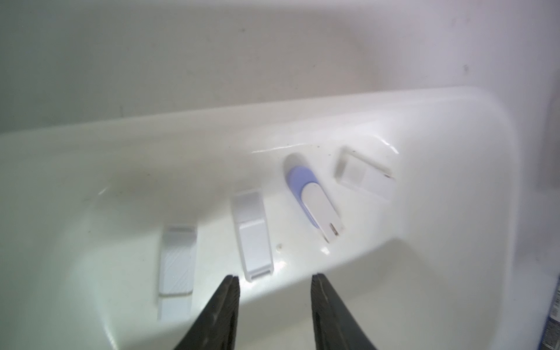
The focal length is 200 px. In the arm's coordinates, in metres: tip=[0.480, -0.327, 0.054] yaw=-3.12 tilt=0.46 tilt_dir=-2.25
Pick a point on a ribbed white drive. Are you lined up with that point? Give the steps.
Ribbed white drive: pixel (179, 260)
Going straight down, the gripper lands at: (261, 247)
Offset right in the image: about -0.050 m
Offset up in the image: about -0.001 m
Image right, in the arm's axes = (cos(yaw), sin(yaw)) = (cos(-3.12), sin(-3.12)) = (-1.000, -0.022)
Image up, in the arm's axes = (-sin(yaw), cos(yaw)) = (0.022, -1.000)
Move = offset right * image right + offset up * image up = -0.050 * (-1.000, -0.022) + (-0.001) * (0.022, -1.000) = (0.050, 0.002) m
Target = tip + move = (0.480, -0.327) + (0.050, 0.002) = (0.530, -0.325) m
Length of the move = sqrt(0.050^2 + 0.002^2) = 0.050 m
Lined up (within 0.02 m)? 0.050 >= 0.02, so no
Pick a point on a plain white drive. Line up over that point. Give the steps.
Plain white drive: pixel (254, 233)
Going straight down, the gripper lands at: (261, 247)
Offset right in the image: about -0.005 m
Offset up in the image: about 0.009 m
Image right, in the arm's axes = (cos(yaw), sin(yaw)) = (cos(-3.12), sin(-3.12)) = (-1.000, -0.022)
Image up, in the arm's axes = (-sin(yaw), cos(yaw)) = (0.022, -1.000)
Move = offset right * image right + offset up * image up = -0.005 * (-1.000, -0.022) + 0.009 * (0.022, -1.000) = (0.005, -0.009) m
Target = tip + move = (0.480, -0.327) + (0.005, -0.009) = (0.485, -0.336) m
Length of the move = sqrt(0.005^2 + (-0.009)^2) = 0.010 m
Lined up to begin with (within 0.02 m)? 0.010 < 0.02, so yes
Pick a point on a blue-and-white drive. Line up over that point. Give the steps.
Blue-and-white drive: pixel (313, 200)
Going straight down, the gripper lands at: (261, 247)
Offset right in the image: about 0.036 m
Offset up in the image: about 0.027 m
Image right, in the arm's axes = (cos(yaw), sin(yaw)) = (cos(-3.12), sin(-3.12)) = (-1.000, -0.022)
Image up, in the arm's axes = (-sin(yaw), cos(yaw)) = (0.022, -1.000)
Move = offset right * image right + offset up * image up = 0.036 * (-1.000, -0.022) + 0.027 * (0.022, -1.000) = (-0.035, -0.028) m
Target = tip + move = (0.480, -0.327) + (-0.035, -0.028) = (0.445, -0.355) m
Length of the move = sqrt((-0.035)^2 + (-0.028)^2) = 0.045 m
Lined up to begin with (within 0.02 m)? 0.045 >= 0.02, so no
